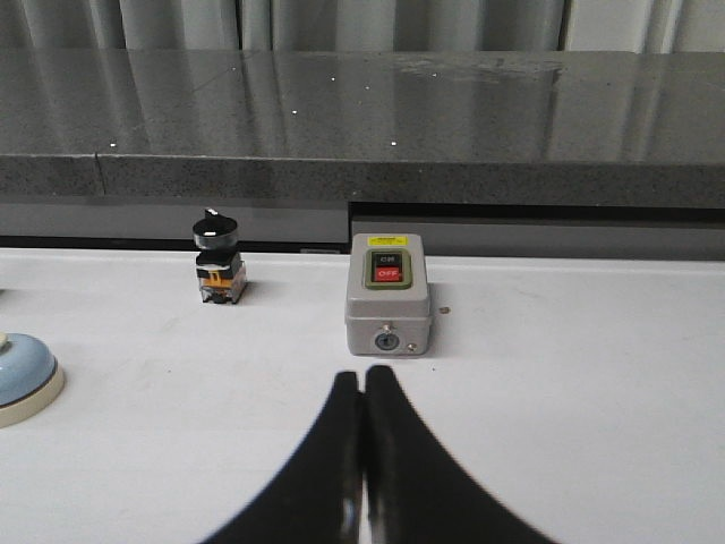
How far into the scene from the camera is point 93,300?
466mm

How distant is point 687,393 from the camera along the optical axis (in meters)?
0.363

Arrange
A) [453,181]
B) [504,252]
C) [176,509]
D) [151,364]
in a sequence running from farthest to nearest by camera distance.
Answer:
[504,252]
[453,181]
[151,364]
[176,509]

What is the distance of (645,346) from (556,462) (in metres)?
0.143

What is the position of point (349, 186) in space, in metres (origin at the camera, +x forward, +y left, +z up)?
(0.493, 0.008, 0.064)

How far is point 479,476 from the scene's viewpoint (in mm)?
307

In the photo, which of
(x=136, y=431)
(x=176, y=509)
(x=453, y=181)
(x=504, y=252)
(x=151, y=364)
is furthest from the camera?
(x=504, y=252)

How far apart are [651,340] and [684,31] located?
82.7cm

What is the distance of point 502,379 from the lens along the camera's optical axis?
37.6 centimetres

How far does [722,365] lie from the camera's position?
388 millimetres

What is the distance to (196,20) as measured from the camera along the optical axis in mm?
1040

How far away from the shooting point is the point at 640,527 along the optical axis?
279 mm

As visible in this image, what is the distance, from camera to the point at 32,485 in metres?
0.305

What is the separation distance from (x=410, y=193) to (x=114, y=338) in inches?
10.49

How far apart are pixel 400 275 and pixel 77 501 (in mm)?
234

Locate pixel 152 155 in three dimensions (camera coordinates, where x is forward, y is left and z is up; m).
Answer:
(0.495, 0.182, 0.091)

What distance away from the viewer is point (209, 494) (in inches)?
11.81

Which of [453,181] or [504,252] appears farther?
[504,252]

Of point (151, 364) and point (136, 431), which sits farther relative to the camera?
point (151, 364)

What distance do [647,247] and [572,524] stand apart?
12.39 inches

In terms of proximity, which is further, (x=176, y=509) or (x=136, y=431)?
(x=136, y=431)

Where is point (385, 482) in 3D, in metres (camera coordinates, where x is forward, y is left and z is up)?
(0.074, -0.004, -0.030)

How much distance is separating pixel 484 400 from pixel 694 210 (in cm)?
28.9
